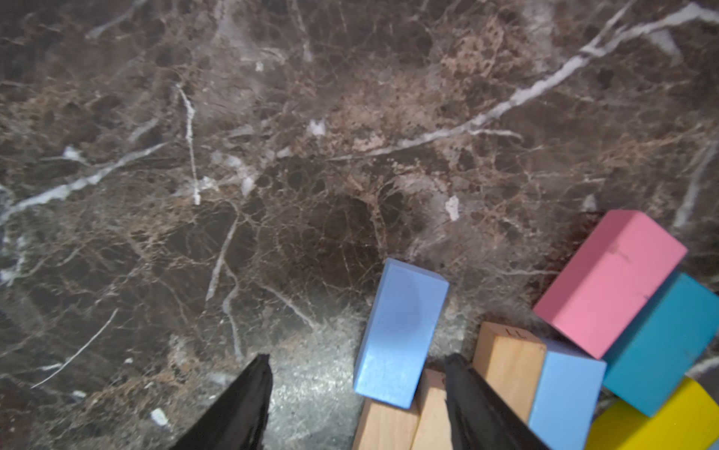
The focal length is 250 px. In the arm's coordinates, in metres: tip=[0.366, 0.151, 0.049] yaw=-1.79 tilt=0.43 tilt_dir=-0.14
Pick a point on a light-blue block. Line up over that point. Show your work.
Light-blue block: pixel (400, 335)
Where the gripper would land: (360, 334)
Error right in the image ≈ 0.019 m
Error up in the image ≈ 0.001 m
Image right, in the arm's axes = (cos(yaw), sin(yaw)) = (cos(-1.79), sin(-1.79)) = (-0.217, -0.976)
Image up, in the arm's axes = (-sin(yaw), cos(yaw)) = (0.976, -0.217)
Move = error right × image right + error up × image up = 0.019 × (-0.217, -0.976) + 0.001 × (0.976, -0.217) = (-0.003, -0.019) m
Goal = tip + move = (0.366, 0.151) + (-0.003, -0.019) = (0.363, 0.132) m
Distance to move = √((-0.003)² + (-0.019)²) = 0.019 m
Lined up before moving (within 0.02 m)? 0.019 < 0.02, so yes
